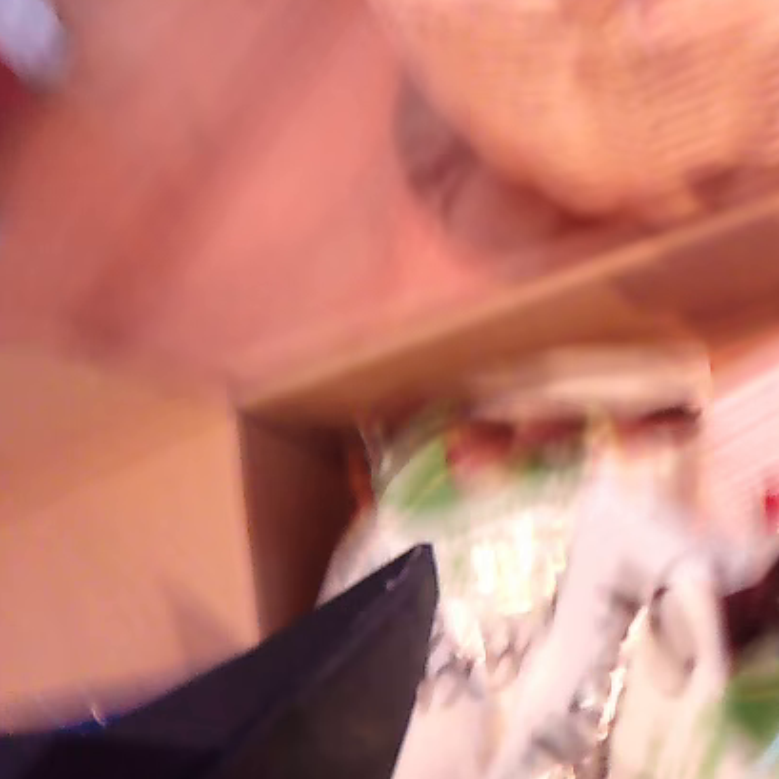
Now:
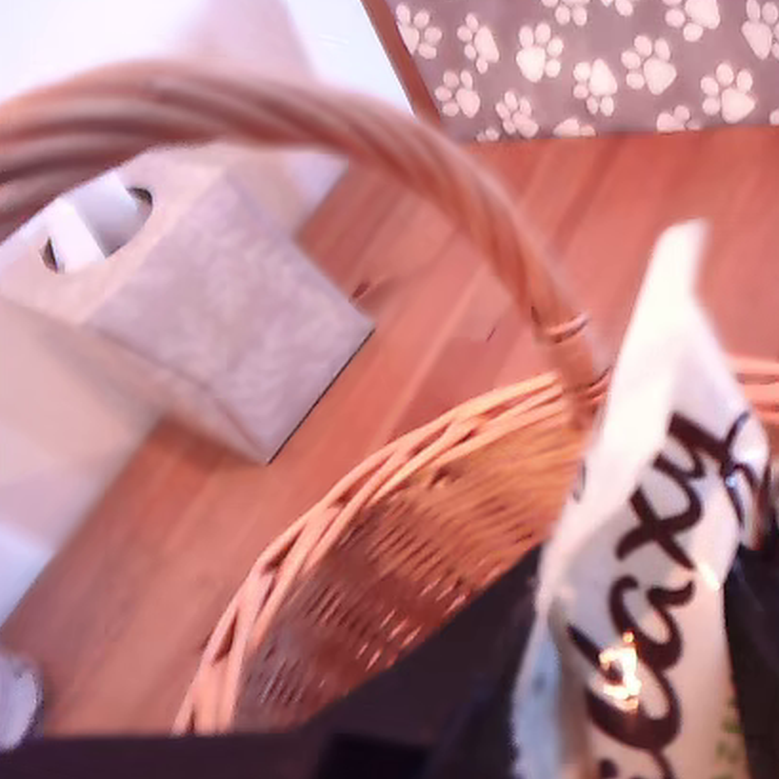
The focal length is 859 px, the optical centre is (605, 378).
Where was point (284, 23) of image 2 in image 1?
out of view
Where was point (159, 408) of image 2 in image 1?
out of view
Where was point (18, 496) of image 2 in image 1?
out of view
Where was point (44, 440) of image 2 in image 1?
out of view
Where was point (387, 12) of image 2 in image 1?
out of view
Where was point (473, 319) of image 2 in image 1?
out of view
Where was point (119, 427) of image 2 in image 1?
out of view
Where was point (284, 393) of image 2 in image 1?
out of view
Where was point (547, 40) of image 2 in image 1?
out of view
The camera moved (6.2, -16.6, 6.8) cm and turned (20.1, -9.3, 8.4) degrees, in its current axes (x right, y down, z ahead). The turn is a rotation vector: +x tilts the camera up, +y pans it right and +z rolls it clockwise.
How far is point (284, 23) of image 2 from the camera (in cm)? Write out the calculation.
Match in image 1: out of view, so can't triangulate
Depth by eye ~ 56.9 cm
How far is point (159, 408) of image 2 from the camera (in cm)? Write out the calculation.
Match in image 1: out of view, so can't triangulate
Depth by eye ~ 49.6 cm
